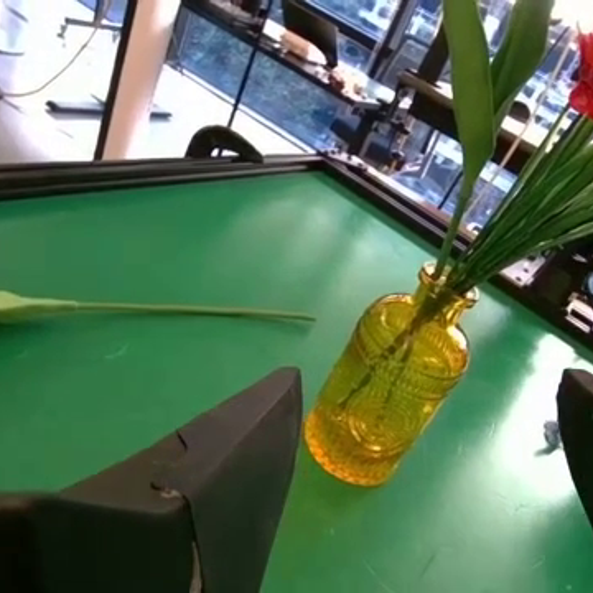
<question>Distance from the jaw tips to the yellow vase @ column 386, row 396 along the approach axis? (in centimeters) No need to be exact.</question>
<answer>16 cm</answer>
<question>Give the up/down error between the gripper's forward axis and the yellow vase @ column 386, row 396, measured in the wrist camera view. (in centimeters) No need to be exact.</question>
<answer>down by 9 cm</answer>
